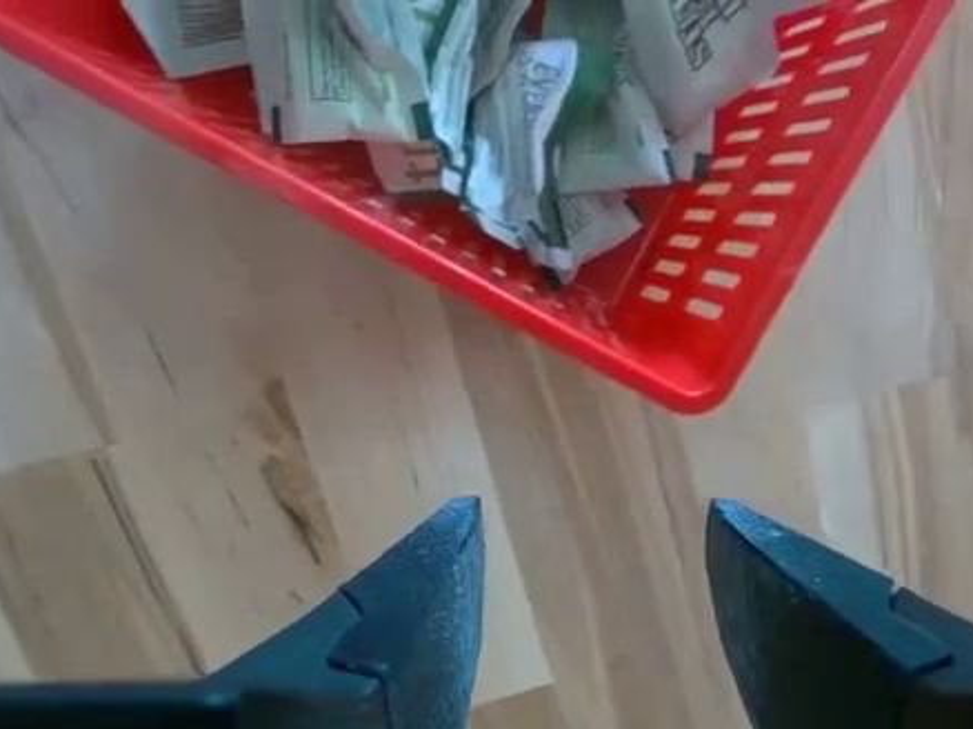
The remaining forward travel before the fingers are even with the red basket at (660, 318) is 6 cm.
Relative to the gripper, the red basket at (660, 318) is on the right.
